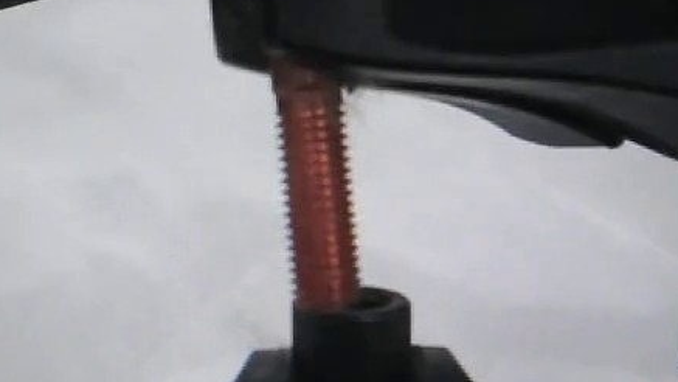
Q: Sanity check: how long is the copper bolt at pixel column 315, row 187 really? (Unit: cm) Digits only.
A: 3.4
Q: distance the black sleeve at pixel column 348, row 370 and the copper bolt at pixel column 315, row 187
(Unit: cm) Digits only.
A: 2.5
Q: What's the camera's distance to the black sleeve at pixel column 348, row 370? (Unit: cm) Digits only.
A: 10.3
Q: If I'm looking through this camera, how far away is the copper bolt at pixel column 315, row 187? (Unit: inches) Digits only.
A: 4.1
